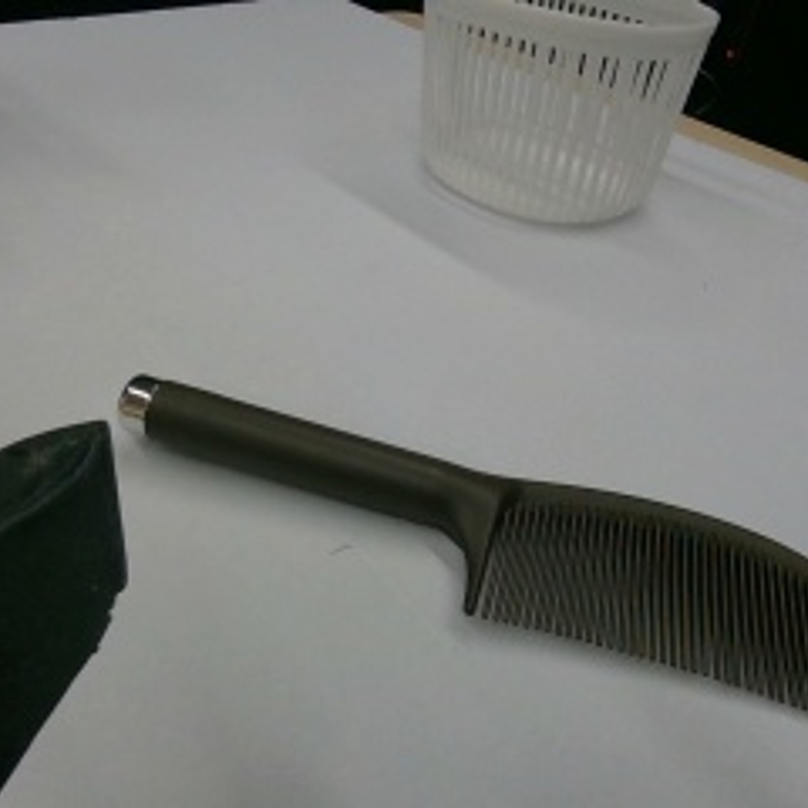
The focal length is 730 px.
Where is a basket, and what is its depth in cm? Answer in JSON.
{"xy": [560, 75], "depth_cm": 30.8}
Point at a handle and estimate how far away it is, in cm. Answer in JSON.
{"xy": [297, 452], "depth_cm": 20.6}
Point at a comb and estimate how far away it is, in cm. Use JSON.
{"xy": [614, 570], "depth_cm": 19.1}
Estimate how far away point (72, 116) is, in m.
0.418
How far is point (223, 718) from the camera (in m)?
0.165
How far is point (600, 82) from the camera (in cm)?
30.9
